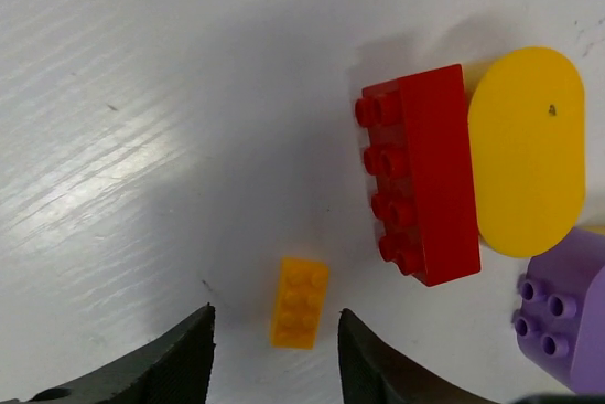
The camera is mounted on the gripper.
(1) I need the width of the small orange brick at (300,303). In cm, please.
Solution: 1.8 cm
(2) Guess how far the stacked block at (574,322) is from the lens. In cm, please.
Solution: 15.5 cm
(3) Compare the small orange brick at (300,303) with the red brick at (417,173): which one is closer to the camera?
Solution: The red brick
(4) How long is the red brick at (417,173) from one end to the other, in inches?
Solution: 2.5 in
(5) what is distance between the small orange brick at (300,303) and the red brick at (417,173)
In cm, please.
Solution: 6.2 cm
